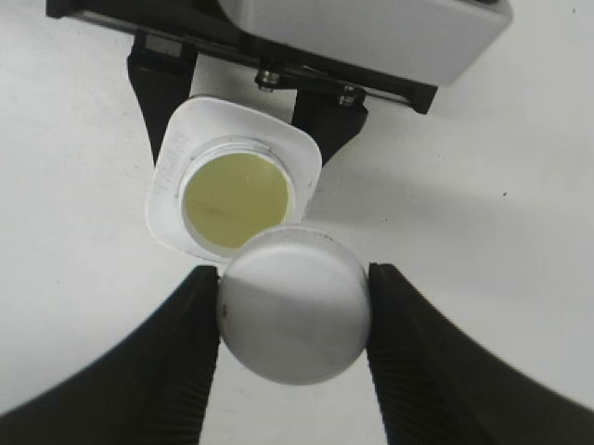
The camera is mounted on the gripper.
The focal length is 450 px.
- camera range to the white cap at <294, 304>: 11.0 centimeters.
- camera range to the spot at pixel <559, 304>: 32.7 centimeters.
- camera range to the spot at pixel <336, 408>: 31.7 centimeters.
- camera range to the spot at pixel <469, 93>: 28.0 centimeters.
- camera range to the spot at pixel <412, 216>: 29.3 centimeters.
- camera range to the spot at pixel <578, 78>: 28.9 centimeters.
